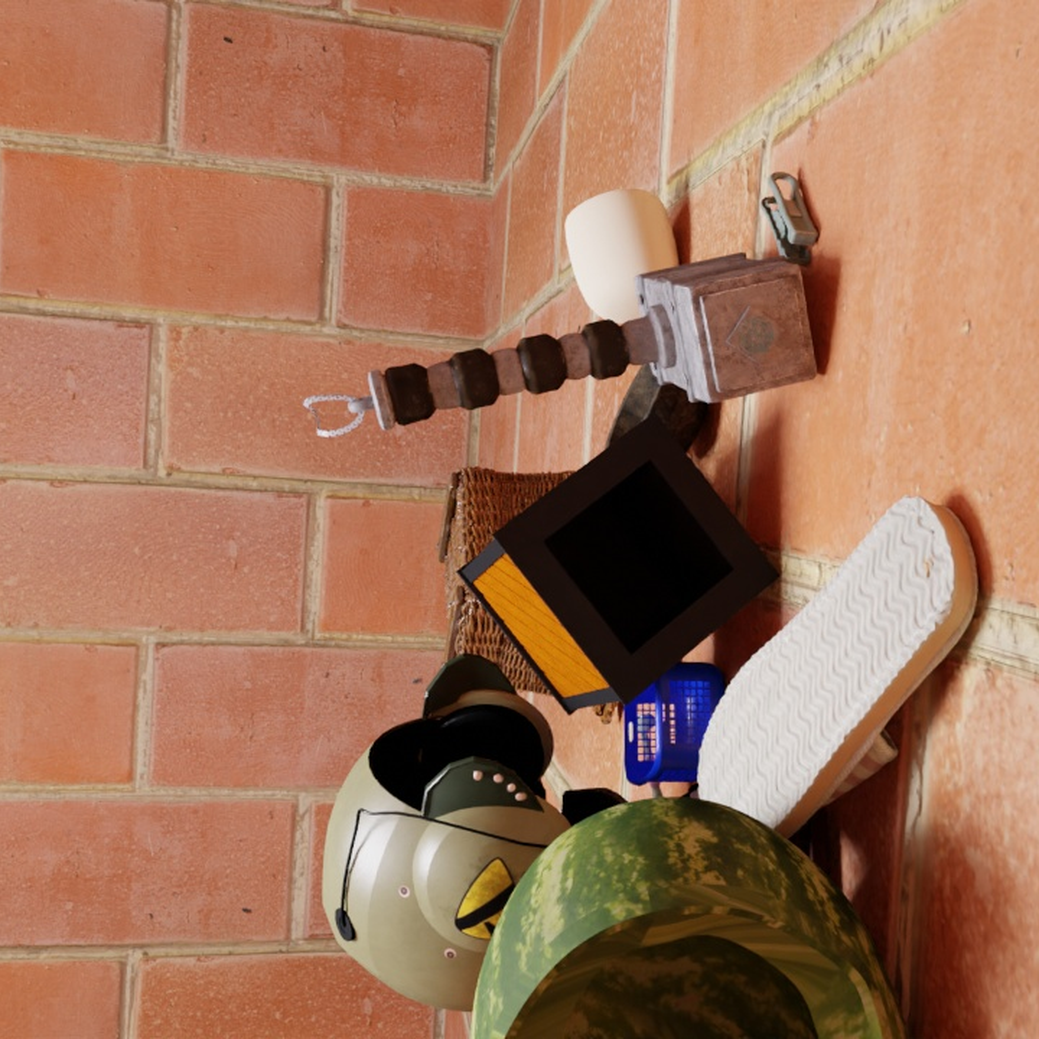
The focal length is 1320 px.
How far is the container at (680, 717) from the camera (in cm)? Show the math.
Endpoints: (685, 662), (646, 785)
Actual size ≈ 10.1 cm
Size in pixels = √((685 - 646)² + (785 - 662)²) = 129 px
Distance = focal length · actual size / size in pixels = 1320 · 10.1 / 129 = 103.3 cm
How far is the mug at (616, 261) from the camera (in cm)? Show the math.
Endpoints: (619, 188), (619, 324)
Actual size ≈ 12.6 cm
Size in pixels = 324 - 188 = 136 px
Distance = focal length · actual size / size in pixels = 1320 · 12.6 / 136 = 122.3 cm
